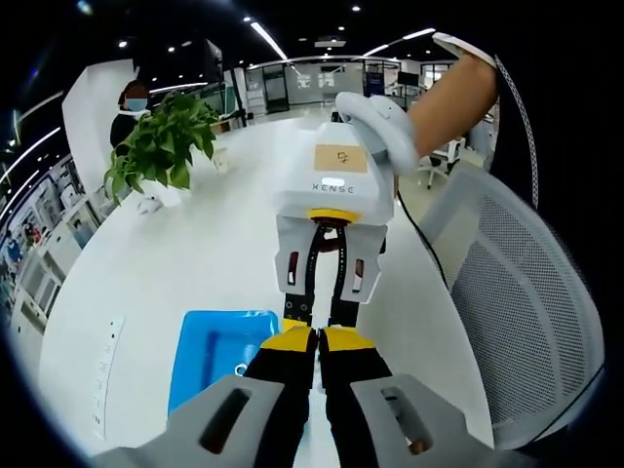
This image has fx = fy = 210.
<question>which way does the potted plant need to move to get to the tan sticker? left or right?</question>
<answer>right</answer>
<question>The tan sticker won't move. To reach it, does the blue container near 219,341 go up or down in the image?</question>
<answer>up</answer>
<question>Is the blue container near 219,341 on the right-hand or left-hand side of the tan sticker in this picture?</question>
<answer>left</answer>
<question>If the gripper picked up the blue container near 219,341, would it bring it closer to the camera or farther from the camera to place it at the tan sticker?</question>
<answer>closer</answer>
